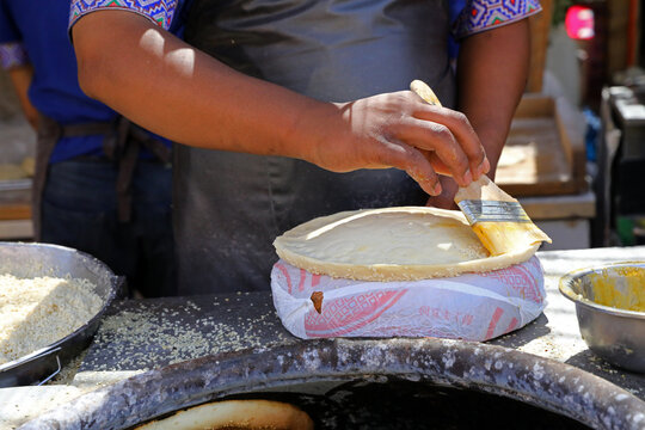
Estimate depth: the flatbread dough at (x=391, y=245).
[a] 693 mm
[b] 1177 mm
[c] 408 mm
[b]

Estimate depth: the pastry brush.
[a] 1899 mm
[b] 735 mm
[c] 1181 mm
[c]

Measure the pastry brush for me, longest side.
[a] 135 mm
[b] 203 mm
[b]

